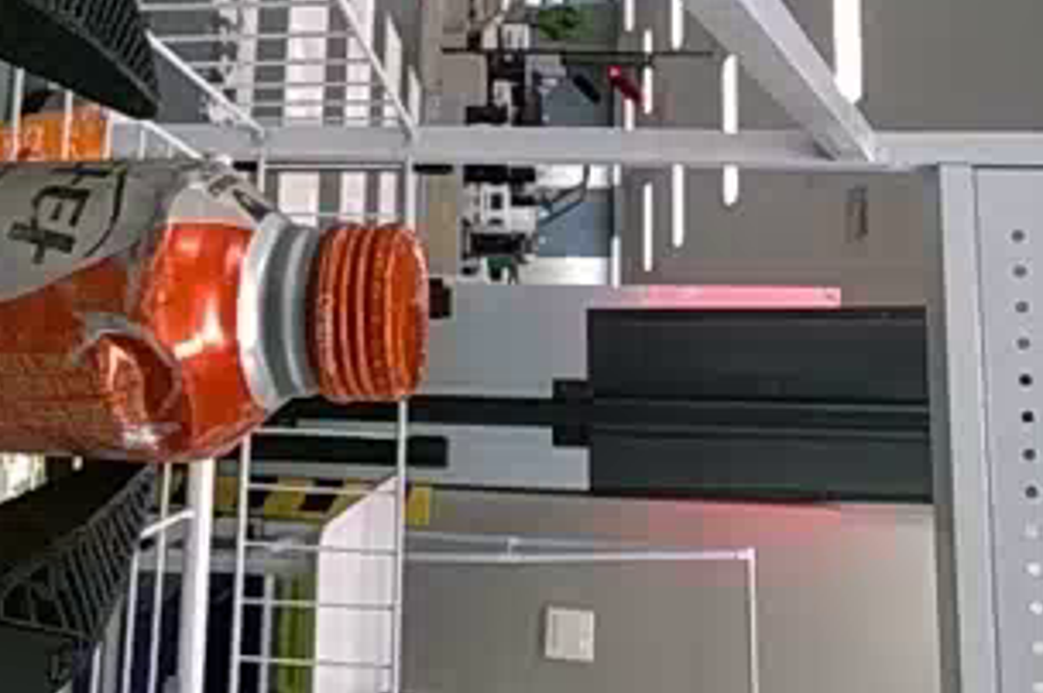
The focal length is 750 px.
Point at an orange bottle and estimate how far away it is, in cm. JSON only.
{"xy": [87, 310], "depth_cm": 13.1}
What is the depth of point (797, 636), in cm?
180.3
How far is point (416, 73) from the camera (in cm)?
590.5
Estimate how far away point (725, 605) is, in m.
1.81
